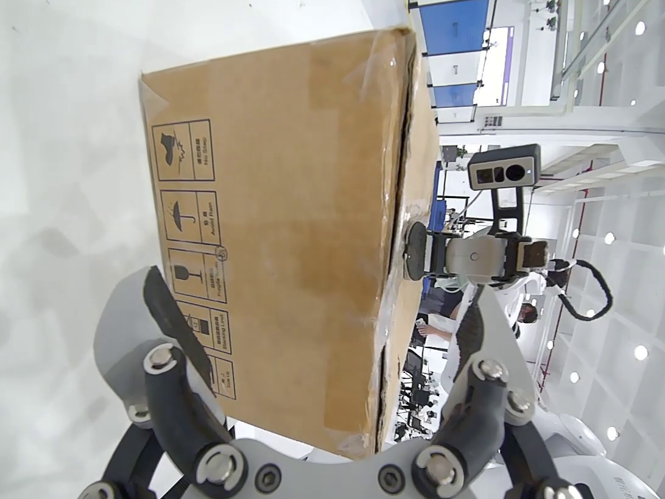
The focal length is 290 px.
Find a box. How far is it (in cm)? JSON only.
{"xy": [293, 162], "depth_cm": 15.1}
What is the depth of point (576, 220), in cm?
558.0
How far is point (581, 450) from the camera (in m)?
0.515
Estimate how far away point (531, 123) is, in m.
4.480
